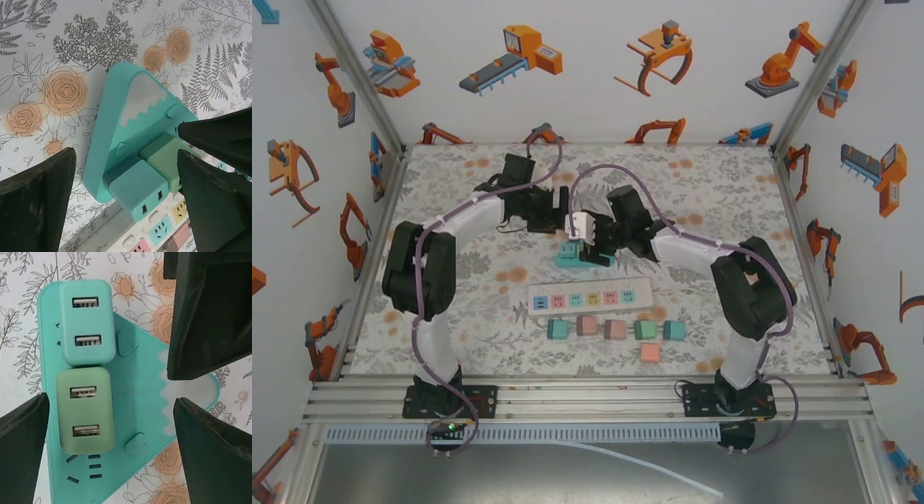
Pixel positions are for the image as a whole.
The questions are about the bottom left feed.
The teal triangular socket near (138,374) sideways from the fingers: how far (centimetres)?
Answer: 1.7 centimetres to the right
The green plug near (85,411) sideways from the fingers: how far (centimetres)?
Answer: 1.1 centimetres to the left
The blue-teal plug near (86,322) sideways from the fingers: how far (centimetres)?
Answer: 1.2 centimetres to the left
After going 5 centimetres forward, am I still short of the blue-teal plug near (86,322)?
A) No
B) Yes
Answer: A
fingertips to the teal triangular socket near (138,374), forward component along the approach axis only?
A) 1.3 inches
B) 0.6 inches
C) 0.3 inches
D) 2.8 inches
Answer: A
